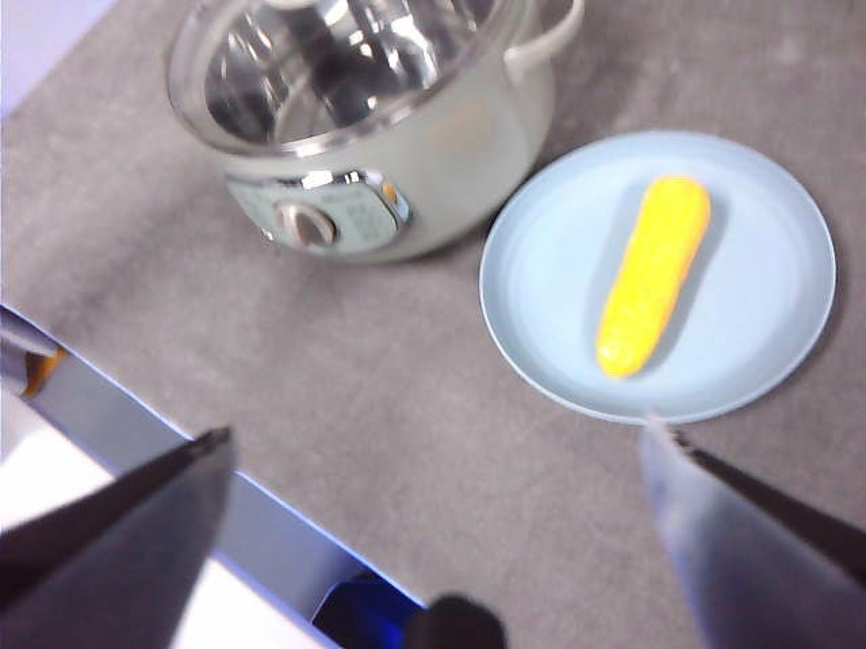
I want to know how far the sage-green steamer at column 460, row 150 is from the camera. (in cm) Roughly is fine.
36
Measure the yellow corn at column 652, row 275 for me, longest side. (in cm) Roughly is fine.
13
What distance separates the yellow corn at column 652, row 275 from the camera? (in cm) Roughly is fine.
35
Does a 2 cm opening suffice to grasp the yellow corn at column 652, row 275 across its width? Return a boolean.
False
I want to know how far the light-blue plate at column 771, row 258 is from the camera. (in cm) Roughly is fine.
36
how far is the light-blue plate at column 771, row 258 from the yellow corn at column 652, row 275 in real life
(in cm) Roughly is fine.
8
